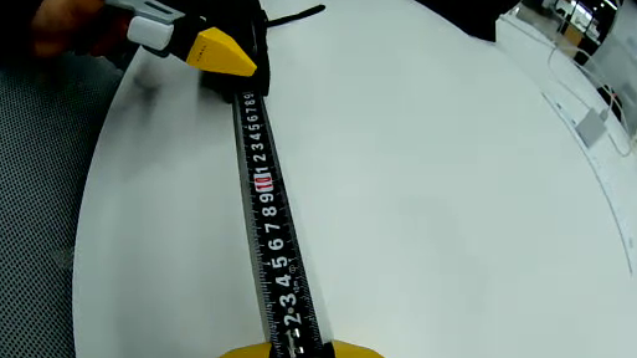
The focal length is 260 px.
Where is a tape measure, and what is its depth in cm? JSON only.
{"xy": [278, 269], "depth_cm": 12.0}
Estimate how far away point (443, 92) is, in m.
0.206
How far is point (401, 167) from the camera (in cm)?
17.1
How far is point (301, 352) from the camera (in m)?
0.102
